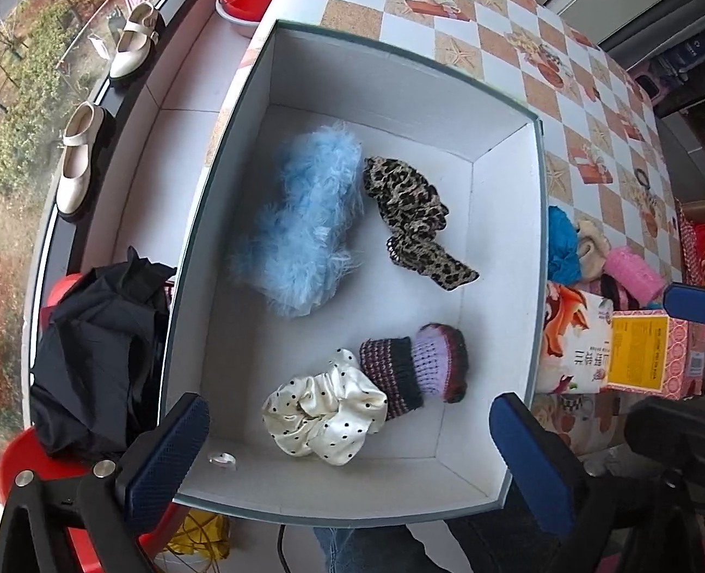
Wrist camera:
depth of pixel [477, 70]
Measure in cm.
31.8

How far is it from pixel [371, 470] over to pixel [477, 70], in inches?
16.8

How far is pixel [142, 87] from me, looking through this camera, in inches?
23.9

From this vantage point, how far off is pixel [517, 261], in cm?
21.4

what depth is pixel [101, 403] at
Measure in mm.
321

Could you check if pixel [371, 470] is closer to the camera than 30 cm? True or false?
true

